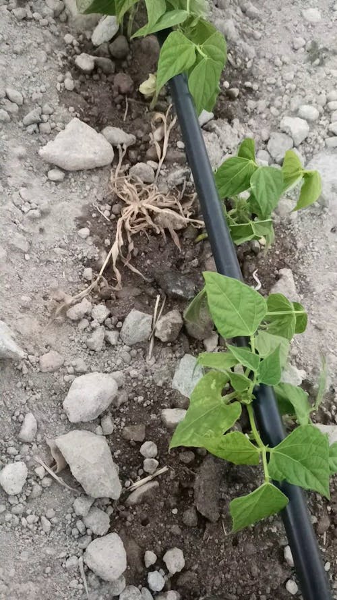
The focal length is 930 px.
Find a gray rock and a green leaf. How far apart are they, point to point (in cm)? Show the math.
Gray rock: at (78, 148), depth ≈ 79.8 cm
Green leaf: at (206, 412), depth ≈ 63.8 cm
Difference in the image plane ≈ 23.2 cm
Depth difference = 79.8 - 63.8 = 16.0 cm
Straight-line distance = √(difference in the image plane² + depth difference²) = √(23.2² + 16.0²) = 28.2 cm
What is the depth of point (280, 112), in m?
0.879
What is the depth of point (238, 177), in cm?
73.8
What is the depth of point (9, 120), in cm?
80.5
